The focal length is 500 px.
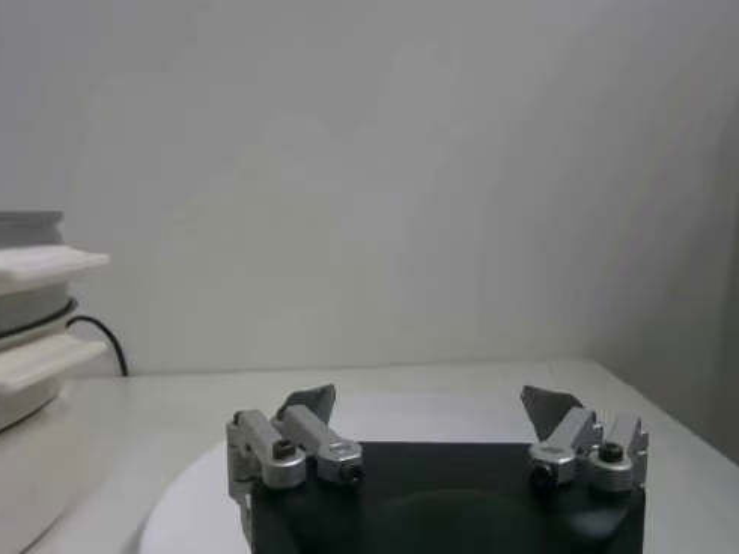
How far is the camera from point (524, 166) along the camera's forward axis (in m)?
0.619

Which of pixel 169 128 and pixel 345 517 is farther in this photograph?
pixel 169 128

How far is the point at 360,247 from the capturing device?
0.642 m

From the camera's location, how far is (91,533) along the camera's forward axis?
1.164 ft

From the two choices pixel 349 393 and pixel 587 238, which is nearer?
pixel 349 393

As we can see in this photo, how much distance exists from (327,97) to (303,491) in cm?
55.0

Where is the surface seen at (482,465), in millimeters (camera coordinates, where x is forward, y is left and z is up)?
(148, -34, -57)

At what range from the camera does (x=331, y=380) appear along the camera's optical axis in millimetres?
621

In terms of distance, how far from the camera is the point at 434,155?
2.034 feet

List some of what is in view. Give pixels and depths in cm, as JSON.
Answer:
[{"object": "plate", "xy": [417, 429], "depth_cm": 45.9}]

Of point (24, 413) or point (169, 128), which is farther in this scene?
point (169, 128)

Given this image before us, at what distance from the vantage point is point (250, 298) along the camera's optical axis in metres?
0.658

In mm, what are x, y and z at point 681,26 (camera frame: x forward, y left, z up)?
(584, -383, 308)

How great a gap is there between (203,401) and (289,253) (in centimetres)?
20.3

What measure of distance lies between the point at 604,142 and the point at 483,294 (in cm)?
24.5

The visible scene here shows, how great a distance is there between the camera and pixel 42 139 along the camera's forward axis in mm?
638

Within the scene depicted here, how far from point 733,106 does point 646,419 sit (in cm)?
42.7

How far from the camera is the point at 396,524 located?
12.2cm
